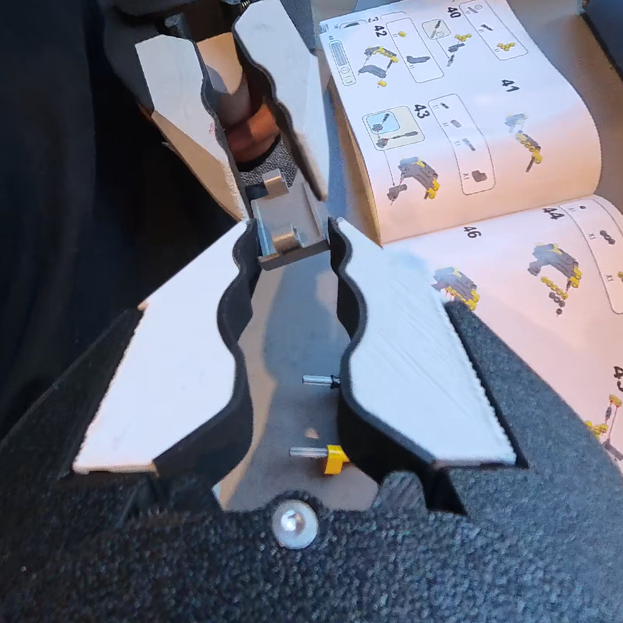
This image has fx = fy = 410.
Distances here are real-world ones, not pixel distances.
**Say how far the point at (88, 110) is from the point at (6, 105).**
5cm

**Say how far the point at (312, 61) is from the point at (540, 177).**
15cm

**Say how far the point at (586, 369) is from the point at (589, 439).**
17cm

**Is the point at (540, 177) further away from the camera than the point at (6, 105)?**
yep

